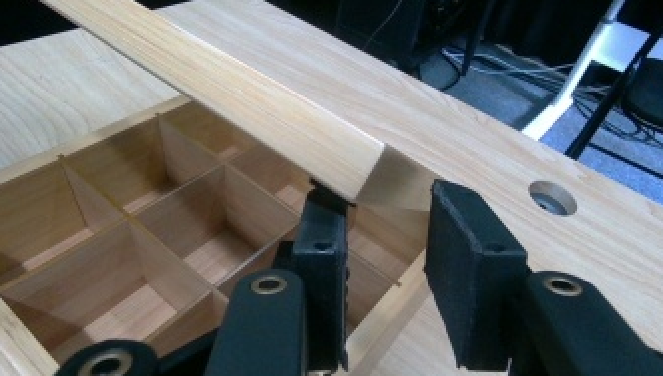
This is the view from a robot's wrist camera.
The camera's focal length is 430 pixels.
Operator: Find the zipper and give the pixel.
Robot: I don't see the zipper anywhere in the frame.
Operator: Can the camera see the lid right now?
Robot: Yes.
